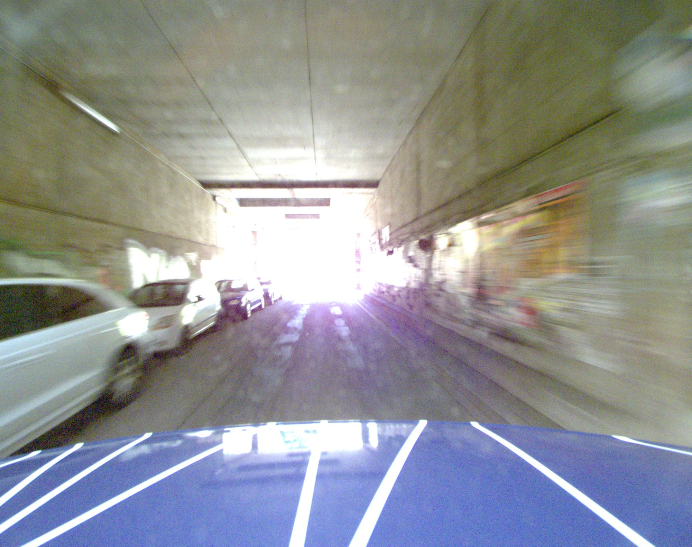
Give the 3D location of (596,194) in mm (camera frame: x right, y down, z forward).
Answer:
(2038, -642, 2575)

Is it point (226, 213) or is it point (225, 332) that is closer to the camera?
point (225, 332)

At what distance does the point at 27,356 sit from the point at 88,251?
463cm

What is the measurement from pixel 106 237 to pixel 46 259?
1.56 m

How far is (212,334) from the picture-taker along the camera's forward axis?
7620mm

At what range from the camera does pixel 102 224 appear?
613 cm

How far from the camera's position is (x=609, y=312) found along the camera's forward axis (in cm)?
251

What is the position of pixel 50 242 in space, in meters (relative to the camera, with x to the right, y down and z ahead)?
(-5.33, -0.56, 4.87)

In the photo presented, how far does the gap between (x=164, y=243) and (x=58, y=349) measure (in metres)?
7.10

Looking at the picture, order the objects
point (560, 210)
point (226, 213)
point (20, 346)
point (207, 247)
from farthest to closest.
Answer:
point (226, 213) → point (207, 247) → point (560, 210) → point (20, 346)

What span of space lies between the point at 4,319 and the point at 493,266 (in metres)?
5.15

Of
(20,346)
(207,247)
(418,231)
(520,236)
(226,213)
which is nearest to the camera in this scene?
(20,346)

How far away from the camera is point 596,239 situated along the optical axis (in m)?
2.60

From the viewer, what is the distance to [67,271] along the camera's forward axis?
5190 mm

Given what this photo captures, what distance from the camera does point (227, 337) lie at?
7.57 m

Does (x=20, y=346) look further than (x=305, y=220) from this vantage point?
No

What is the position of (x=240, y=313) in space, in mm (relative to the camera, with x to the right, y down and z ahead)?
(-3493, 1307, 9298)

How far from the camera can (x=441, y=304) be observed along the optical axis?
5.86 m

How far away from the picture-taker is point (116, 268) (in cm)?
654

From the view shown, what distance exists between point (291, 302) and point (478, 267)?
12.9 m

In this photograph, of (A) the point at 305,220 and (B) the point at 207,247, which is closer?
(B) the point at 207,247

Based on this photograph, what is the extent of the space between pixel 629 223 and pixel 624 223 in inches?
1.8

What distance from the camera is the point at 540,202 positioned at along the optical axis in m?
3.18
